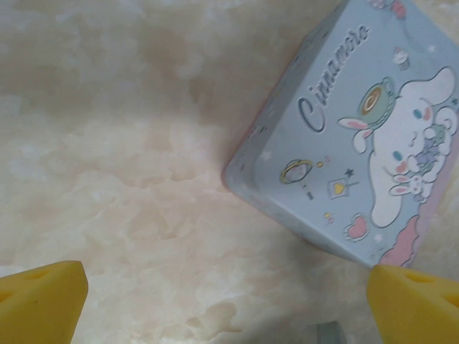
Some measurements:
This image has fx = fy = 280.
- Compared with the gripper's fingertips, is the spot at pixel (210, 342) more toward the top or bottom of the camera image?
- bottom
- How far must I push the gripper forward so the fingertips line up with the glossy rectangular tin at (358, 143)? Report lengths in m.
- 0.098 metres
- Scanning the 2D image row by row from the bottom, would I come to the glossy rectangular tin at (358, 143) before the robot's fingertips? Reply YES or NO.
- NO
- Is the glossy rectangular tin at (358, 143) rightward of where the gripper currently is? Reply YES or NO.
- YES
